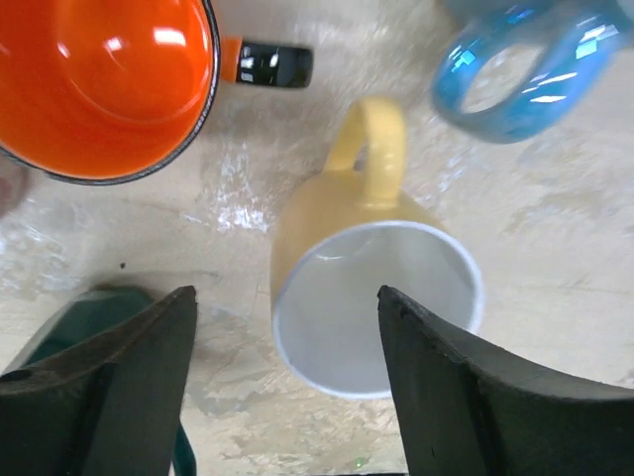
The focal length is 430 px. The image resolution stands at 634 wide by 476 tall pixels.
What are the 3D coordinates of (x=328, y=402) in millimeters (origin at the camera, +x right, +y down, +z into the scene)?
(8, 121, 317)

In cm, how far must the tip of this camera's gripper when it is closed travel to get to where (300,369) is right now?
3.1

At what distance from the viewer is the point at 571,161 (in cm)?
26.2

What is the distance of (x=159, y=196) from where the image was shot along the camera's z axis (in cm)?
23.7

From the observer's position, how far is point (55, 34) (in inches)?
7.42

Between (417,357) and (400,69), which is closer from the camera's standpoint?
(417,357)

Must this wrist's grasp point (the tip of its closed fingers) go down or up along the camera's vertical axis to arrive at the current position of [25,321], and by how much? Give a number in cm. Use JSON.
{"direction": "down", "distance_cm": 2.5}

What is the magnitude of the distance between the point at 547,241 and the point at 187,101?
0.234 meters

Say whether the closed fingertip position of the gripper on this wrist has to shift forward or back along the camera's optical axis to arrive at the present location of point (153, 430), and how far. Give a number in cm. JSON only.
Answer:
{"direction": "back", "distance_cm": 5.1}

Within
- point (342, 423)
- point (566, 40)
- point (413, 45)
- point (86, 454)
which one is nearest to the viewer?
point (86, 454)

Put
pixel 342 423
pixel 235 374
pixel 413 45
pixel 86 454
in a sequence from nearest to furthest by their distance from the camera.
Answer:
pixel 86 454 < pixel 413 45 < pixel 235 374 < pixel 342 423

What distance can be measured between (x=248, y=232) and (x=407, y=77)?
122 mm

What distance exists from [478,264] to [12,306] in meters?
0.295

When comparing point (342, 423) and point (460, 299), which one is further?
point (342, 423)

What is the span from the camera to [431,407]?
0.321ft

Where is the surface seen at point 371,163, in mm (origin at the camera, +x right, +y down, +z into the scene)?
(19, -26, 150)

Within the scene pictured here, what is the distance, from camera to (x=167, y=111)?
0.697 ft

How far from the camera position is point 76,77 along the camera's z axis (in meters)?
0.198

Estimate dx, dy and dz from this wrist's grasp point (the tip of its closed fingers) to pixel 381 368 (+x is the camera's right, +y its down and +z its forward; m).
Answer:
(0.039, 0.028, 0.038)

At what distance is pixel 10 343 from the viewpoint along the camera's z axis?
26.3 cm

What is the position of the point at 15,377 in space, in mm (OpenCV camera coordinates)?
(-51, 24, 69)

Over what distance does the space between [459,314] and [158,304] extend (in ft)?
0.385

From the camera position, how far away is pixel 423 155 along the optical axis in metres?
0.248

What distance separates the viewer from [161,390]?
103 mm

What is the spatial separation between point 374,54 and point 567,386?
7.60 inches

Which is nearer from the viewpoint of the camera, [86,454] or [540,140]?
[86,454]

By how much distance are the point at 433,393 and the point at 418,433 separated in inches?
0.67
